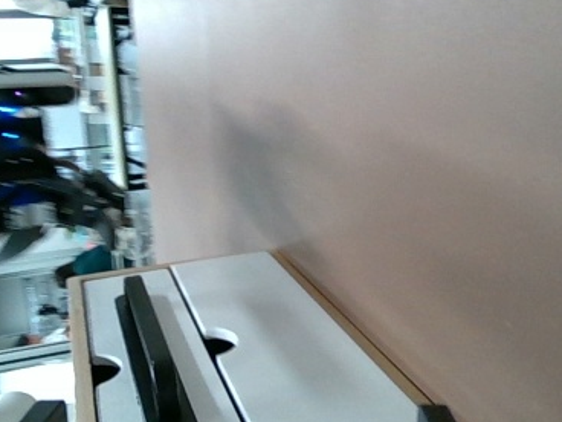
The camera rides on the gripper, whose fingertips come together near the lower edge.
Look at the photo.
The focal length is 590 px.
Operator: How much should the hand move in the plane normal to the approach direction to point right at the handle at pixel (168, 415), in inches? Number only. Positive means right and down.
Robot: (-2.2, 3.3)
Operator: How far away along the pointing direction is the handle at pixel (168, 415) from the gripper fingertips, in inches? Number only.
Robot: 6.5
